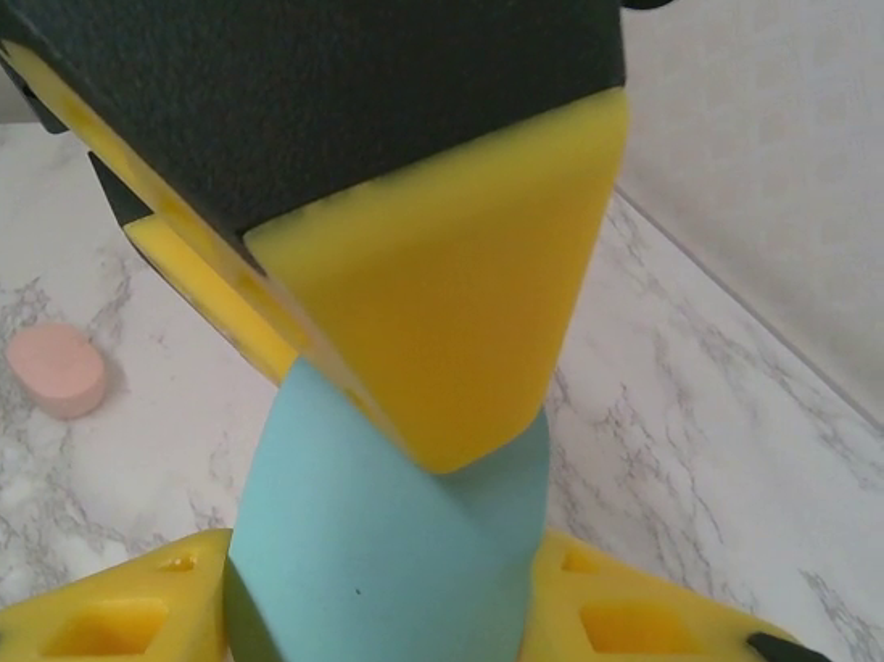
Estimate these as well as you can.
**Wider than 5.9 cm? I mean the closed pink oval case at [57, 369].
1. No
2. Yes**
1. No

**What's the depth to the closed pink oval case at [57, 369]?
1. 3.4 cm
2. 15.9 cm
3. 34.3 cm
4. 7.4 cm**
3. 34.3 cm

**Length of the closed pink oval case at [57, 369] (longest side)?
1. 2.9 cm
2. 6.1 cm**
2. 6.1 cm

